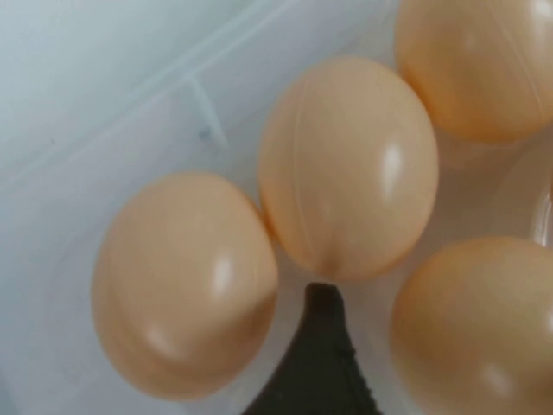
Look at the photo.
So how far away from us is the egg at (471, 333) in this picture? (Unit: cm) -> I'd estimate 9.7 centimetres.
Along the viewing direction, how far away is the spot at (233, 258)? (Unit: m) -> 0.103 metres or so.
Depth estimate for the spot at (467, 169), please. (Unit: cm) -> About 14.1 centimetres.
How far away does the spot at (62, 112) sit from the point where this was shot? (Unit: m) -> Approximately 0.176 metres.
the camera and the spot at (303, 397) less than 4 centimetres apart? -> no
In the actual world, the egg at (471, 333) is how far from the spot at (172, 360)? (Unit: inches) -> roughly 2.2 inches
